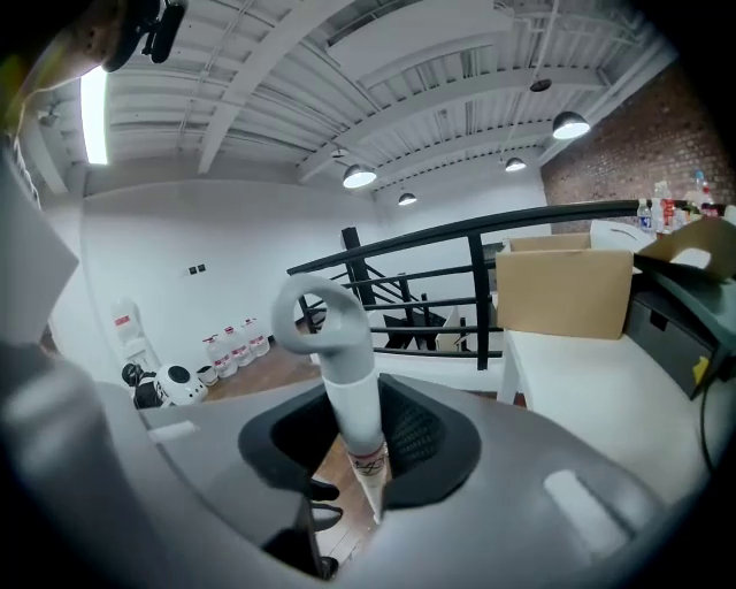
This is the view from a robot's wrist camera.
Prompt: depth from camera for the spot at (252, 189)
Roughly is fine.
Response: The camera is 230 centimeters from the spot at (252, 189).

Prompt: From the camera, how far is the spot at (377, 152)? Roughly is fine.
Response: 322 centimeters, roughly.

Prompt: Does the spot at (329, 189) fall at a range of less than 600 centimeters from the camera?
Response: yes

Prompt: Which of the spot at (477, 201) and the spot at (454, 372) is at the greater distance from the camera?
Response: The spot at (477, 201) is the more distant one.

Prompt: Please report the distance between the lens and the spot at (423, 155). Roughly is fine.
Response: Its depth is about 336 centimeters.

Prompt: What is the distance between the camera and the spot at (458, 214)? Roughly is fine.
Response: About 490 centimeters from the camera.

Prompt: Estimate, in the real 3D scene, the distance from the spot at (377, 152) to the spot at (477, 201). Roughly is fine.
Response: ~347 centimeters

